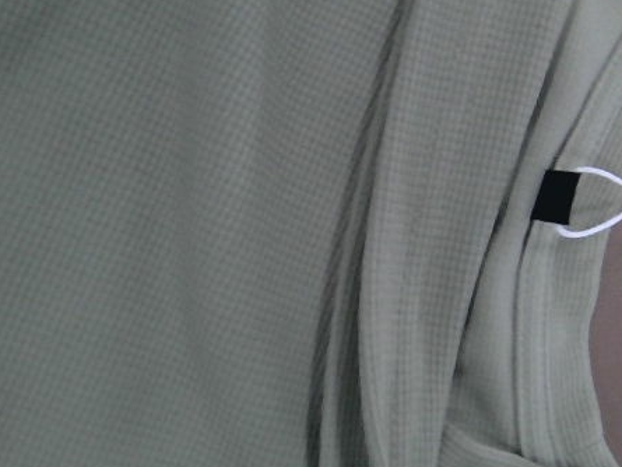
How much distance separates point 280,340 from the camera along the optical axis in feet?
0.540

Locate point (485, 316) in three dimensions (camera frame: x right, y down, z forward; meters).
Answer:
(0.047, 0.022, 0.171)

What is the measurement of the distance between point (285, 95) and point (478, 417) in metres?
0.101

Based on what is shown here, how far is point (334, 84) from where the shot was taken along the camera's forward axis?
167 millimetres

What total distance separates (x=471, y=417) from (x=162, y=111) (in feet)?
0.377

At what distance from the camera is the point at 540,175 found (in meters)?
0.173

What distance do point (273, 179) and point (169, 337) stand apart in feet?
0.155

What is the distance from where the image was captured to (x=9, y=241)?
155 millimetres

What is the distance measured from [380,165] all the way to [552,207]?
4.9 centimetres

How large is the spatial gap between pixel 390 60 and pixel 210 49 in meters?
0.046

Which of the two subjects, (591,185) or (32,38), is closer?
(32,38)

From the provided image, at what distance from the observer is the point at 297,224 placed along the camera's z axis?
16.6 cm

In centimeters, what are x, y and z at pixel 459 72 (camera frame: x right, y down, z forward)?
(3.9, -4.3, 17.1)

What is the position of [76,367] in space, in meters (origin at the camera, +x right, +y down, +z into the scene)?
(-0.056, 0.032, 0.159)

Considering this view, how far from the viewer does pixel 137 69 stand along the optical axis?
0.160 m

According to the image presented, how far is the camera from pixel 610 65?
0.580 feet

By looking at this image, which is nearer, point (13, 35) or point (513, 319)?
point (13, 35)

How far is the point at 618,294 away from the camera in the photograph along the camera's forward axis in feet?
0.605

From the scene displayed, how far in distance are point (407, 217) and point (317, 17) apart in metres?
0.056

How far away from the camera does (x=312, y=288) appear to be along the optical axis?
0.166m
